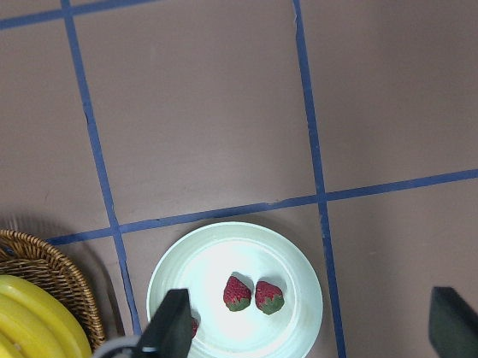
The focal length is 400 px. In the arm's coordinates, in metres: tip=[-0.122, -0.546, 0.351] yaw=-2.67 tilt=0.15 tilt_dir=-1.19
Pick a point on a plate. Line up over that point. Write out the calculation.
Plate: at (244, 349)
Going straight down, the gripper lands at: (292, 217)
Offset right in the image ≈ -0.064 m
Offset up in the image ≈ -0.172 m
Image right, in the arm's axes = (cos(yaw), sin(yaw)) = (cos(-2.67), sin(-2.67)) = (-0.891, -0.454)
Image up, in the arm's axes = (-sin(yaw), cos(yaw)) = (0.454, -0.891)
Move = offset right * image right + offset up * image up = -0.064 * (-0.891, -0.454) + (-0.172) * (0.454, -0.891) = (-0.021, 0.182) m
New position = tip + move = (-0.122, -0.546) + (-0.021, 0.182) = (-0.143, -0.364) m
Distance to move = sqrt((-0.021)^2 + 0.182^2) = 0.183 m
Lined up already (within 0.02 m)? 0.183 >= 0.02, so no
